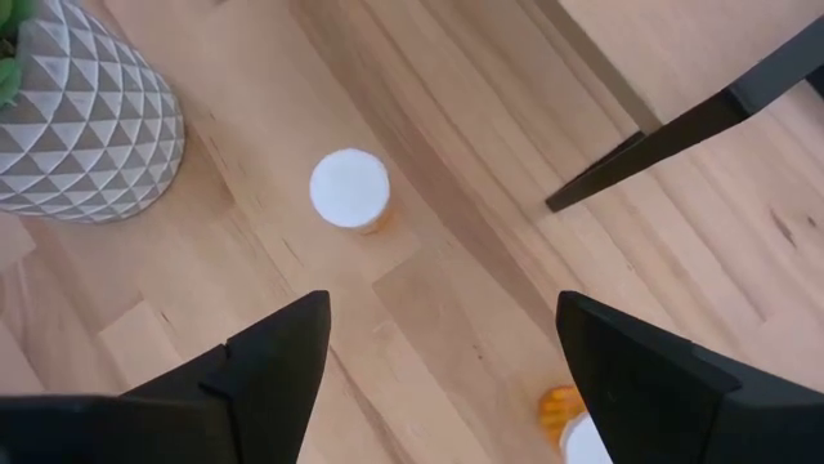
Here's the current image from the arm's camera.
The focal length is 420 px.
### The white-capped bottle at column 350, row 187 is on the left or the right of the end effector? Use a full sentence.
From the hand's current position, the white-capped bottle at column 350, row 187 is to the left.

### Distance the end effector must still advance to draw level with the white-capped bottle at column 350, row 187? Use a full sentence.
The forward distance from the fingertips along the gripper's axis to the white-capped bottle at column 350, row 187 is 13.3 cm.

